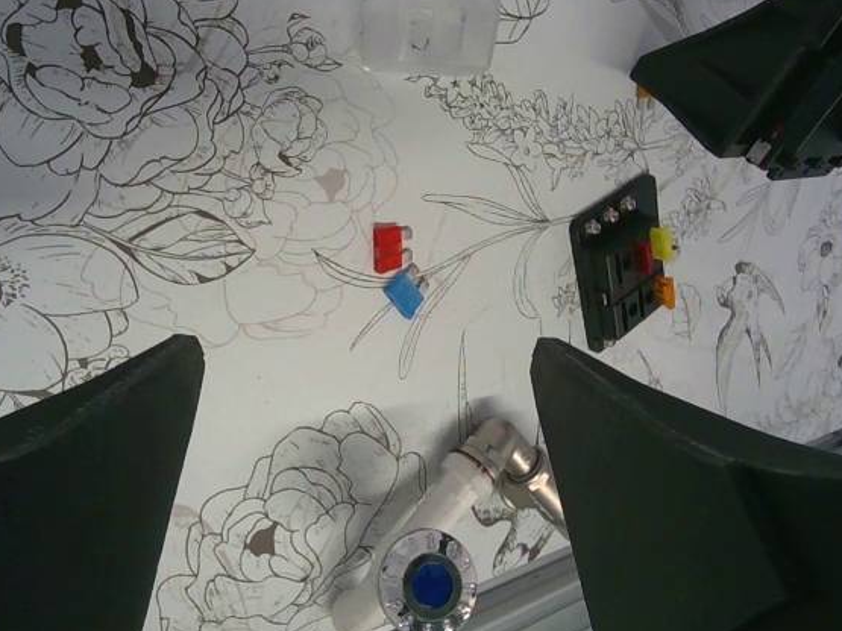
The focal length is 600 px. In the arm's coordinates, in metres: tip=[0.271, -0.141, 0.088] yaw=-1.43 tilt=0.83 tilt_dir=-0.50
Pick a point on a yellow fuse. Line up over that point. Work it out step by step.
Yellow fuse: at (663, 251)
Spot straight below the gripper: (230, 278)
Offset right in the image ≈ 0.230 m
Offset up in the image ≈ -0.011 m, after correcting for the viewing angle (in raw pixels, the point is above the landing spot)
Image right, in the arm's axes = (cos(yaw), sin(yaw)) = (cos(-1.43), sin(-1.43)) = (0.140, -0.990)
Image up, in the arm's axes = (-sin(yaw), cos(yaw)) = (0.990, 0.140)
Move = offset right × image right + offset up × image up = 0.230 × (0.140, -0.990) + (-0.011) × (0.990, 0.140) = (0.021, -0.229) m
New position = tip + move = (0.271, -0.141) + (0.021, -0.229) = (0.292, -0.370) m
Distance to move = √(0.021² + (-0.229)²) = 0.230 m
Already lined up (within 0.02 m)? 0.230 ≥ 0.02, so no
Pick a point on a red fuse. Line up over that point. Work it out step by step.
Red fuse: at (390, 255)
Spot straight below the gripper: (230, 278)
Offset right in the image ≈ 0.070 m
Offset up in the image ≈ 0.000 m
Image right, in the arm's axes = (cos(yaw), sin(yaw)) = (cos(-1.43), sin(-1.43)) = (0.140, -0.990)
Image up, in the arm's axes = (-sin(yaw), cos(yaw)) = (0.990, 0.140)
Move = offset right × image right + offset up × image up = 0.070 × (0.140, -0.990) + 0.000 × (0.990, 0.140) = (0.010, -0.069) m
New position = tip + move = (0.271, -0.141) + (0.010, -0.069) = (0.281, -0.210) m
Distance to move = √(0.010² + (-0.069)²) = 0.070 m
Already lined up (within 0.02 m)? 0.070 ≥ 0.02, so no
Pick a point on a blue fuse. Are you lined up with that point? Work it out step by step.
Blue fuse: at (404, 290)
Spot straight below the gripper: (230, 278)
Offset right in the image ≈ 0.077 m
Offset up in the image ≈ -0.016 m
Image right, in the arm's axes = (cos(yaw), sin(yaw)) = (cos(-1.43), sin(-1.43)) = (0.140, -0.990)
Image up, in the arm's axes = (-sin(yaw), cos(yaw)) = (0.990, 0.140)
Move = offset right × image right + offset up × image up = 0.077 × (0.140, -0.990) + (-0.016) × (0.990, 0.140) = (-0.005, -0.078) m
New position = tip + move = (0.271, -0.141) + (-0.005, -0.078) = (0.266, -0.219) m
Distance to move = √((-0.005)² + (-0.078)²) = 0.078 m
Lined up (within 0.02 m)? 0.078 ≥ 0.02, so no
